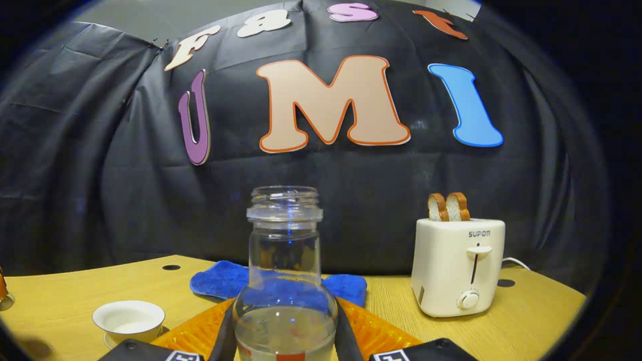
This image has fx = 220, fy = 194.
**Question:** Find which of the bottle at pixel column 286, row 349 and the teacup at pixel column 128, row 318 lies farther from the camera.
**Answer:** the teacup

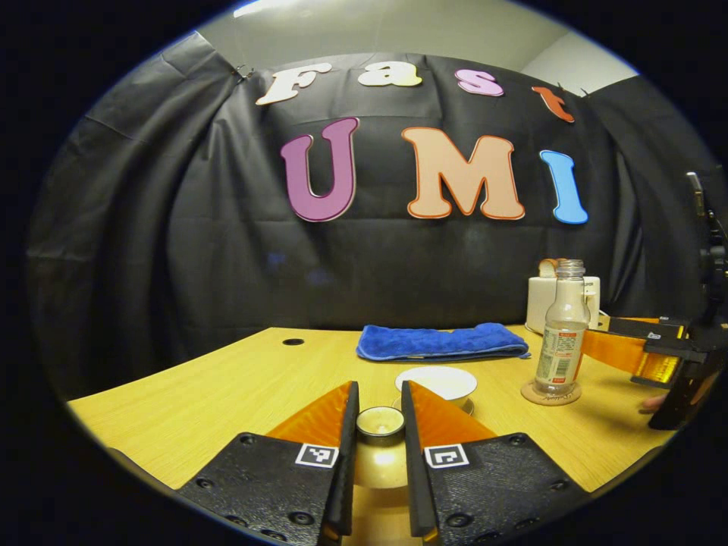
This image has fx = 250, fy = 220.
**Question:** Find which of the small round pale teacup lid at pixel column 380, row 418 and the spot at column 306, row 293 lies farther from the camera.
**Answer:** the spot at column 306, row 293

